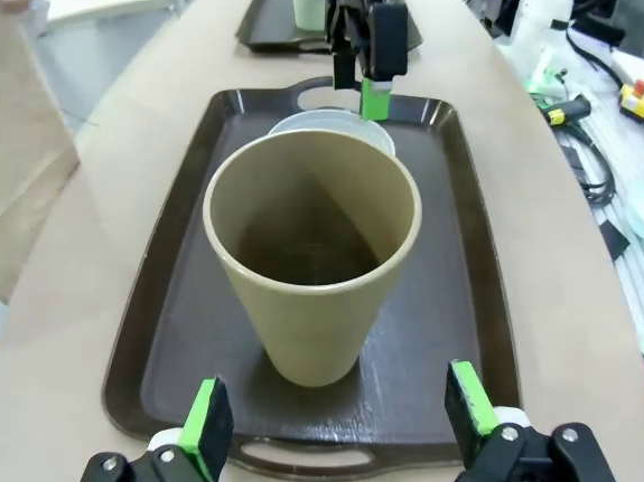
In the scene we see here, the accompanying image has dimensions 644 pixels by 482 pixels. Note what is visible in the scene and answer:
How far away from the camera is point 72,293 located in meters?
0.32

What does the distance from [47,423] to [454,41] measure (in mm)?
758

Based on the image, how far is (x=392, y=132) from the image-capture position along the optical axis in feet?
1.47

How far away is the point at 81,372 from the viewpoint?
0.27 metres

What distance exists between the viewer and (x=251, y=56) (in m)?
0.56

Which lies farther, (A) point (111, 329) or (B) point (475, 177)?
(B) point (475, 177)

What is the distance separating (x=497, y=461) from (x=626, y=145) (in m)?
0.94

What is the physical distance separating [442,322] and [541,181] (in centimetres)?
22.9

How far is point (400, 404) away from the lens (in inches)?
10.45

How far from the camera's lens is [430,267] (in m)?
0.34

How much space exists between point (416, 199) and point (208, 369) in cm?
19.9

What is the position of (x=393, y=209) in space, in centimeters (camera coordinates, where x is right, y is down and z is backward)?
(3.3, -1.4, -18.5)

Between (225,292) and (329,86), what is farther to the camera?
(329,86)

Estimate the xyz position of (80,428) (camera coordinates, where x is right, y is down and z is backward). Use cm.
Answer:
(-18.0, 14.1, -24.3)

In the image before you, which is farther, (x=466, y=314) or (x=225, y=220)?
(x=466, y=314)

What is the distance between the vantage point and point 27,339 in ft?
0.93

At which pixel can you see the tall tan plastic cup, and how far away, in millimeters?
(311, 256), 255 millimeters

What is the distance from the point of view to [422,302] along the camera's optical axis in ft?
1.04
